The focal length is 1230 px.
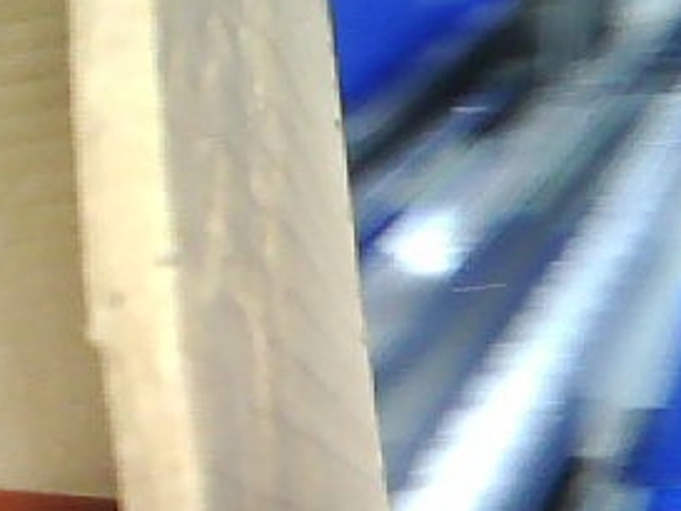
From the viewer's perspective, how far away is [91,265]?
0.260ft

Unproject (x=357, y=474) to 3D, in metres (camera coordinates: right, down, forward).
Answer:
(0.002, 0.028, 0.156)

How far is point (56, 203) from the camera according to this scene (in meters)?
0.299

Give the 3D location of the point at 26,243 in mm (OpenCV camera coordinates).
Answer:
(-76, -3, 295)

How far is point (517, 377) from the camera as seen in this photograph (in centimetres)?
58.4

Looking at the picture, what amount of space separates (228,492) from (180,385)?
0.034 ft

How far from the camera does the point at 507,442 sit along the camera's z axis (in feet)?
1.757

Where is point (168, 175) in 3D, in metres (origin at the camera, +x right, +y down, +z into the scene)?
(-0.011, -0.005, 0.082)

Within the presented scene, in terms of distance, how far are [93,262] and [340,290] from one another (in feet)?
0.291

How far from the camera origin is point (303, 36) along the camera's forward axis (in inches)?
6.74

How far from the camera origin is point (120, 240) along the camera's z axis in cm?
7.9

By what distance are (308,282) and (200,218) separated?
49 millimetres

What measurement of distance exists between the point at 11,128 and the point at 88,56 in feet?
0.742

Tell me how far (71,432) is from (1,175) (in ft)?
0.215

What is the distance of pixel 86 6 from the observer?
0.083 m

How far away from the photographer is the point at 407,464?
20.04 inches

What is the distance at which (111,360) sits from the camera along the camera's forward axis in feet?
0.255
